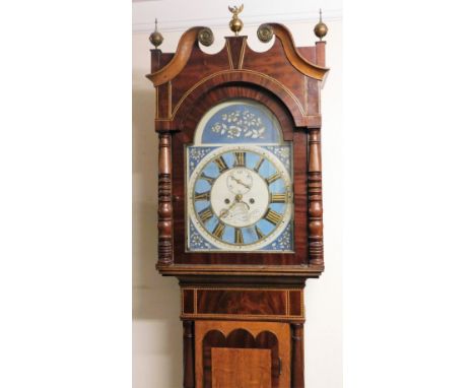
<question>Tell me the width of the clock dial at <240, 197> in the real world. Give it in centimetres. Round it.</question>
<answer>34</answer>
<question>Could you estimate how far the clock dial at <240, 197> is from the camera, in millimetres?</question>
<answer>2070</answer>
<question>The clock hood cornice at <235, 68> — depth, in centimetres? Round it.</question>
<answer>205</answer>
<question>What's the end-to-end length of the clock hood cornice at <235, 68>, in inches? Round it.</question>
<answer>23</answer>
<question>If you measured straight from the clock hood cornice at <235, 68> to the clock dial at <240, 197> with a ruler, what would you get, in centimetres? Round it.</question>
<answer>42</answer>
